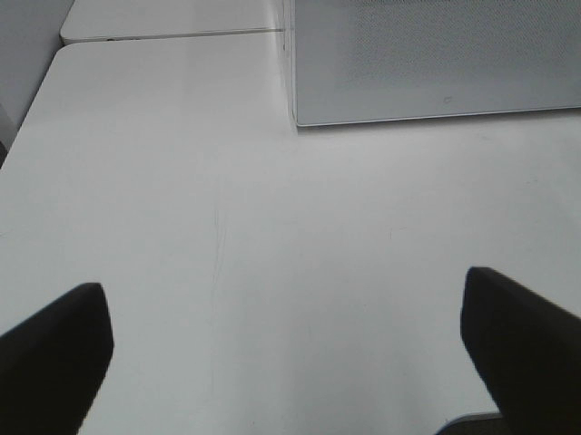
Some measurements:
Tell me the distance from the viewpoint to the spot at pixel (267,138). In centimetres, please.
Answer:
Somewhere near 54.0 centimetres.
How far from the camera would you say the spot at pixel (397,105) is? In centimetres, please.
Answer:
Maybe 51.4 centimetres.
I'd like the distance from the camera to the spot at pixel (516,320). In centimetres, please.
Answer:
9.7 centimetres.
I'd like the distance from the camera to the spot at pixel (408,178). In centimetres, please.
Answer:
Its depth is about 48.7 centimetres.
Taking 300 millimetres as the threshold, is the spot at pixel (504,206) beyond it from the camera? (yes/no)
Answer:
Yes.
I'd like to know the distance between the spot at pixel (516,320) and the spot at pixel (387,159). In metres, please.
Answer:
About 0.421 metres apart.
